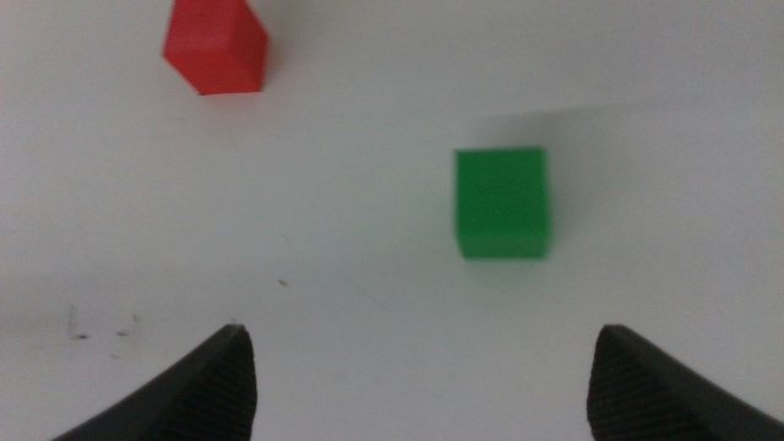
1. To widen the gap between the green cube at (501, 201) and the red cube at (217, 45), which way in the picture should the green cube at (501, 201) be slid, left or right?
right
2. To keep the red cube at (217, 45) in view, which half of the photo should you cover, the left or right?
right
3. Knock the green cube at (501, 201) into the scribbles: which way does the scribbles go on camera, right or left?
left
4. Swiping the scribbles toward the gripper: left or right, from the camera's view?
right
